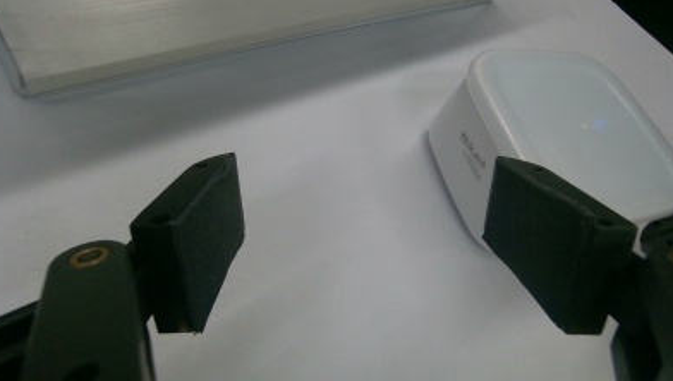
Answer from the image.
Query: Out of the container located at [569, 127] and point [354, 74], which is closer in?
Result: The container located at [569, 127].
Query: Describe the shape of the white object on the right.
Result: It is boxy with rounded corners and a flat top.
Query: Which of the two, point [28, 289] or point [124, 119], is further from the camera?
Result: Point [124, 119].
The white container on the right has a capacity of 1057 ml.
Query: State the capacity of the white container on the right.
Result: 1057 ml
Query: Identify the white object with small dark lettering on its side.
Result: It is a white container with a lid.
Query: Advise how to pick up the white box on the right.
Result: Grip it gently by its opposite sides so that the lid isn't knocked loose.
